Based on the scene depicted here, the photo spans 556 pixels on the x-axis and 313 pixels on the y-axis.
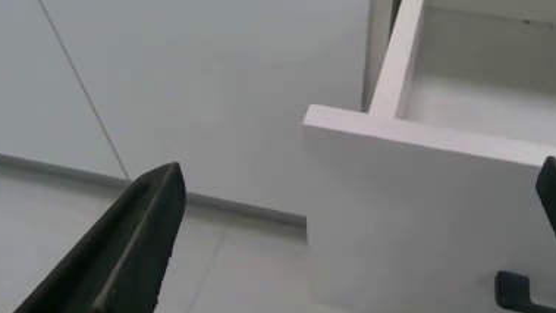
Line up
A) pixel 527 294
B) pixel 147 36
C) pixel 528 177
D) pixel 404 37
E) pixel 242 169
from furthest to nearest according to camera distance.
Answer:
pixel 242 169 > pixel 147 36 > pixel 404 37 > pixel 527 294 > pixel 528 177

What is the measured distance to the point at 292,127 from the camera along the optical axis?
25.32 inches

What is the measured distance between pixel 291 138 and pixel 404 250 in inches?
13.84

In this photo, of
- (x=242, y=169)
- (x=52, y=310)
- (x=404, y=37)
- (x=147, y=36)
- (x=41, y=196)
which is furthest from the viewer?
(x=41, y=196)

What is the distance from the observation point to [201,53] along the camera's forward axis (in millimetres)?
599

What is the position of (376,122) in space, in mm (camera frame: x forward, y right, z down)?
(271, 55, -19)

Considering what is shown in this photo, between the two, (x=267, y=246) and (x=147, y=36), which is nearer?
(x=147, y=36)

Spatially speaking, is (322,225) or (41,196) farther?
(41,196)

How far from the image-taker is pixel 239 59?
586 millimetres

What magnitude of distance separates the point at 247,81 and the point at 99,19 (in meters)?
0.18

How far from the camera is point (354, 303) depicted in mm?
401

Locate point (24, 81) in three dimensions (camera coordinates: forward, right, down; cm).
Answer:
(74.2, -35.7, -10.4)

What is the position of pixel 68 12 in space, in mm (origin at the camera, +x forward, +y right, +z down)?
(618, -244, -167)

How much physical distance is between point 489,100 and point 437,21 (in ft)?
0.53

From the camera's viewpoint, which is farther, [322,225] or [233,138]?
[233,138]

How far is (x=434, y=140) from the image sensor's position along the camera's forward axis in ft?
0.85

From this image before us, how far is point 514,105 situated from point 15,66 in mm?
657

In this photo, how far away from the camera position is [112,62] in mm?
657

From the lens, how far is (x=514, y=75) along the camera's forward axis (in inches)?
22.65

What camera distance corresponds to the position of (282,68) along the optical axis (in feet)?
1.89

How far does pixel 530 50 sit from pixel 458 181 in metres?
0.43

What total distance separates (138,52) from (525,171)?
19.79 inches

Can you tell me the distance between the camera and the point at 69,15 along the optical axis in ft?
2.04
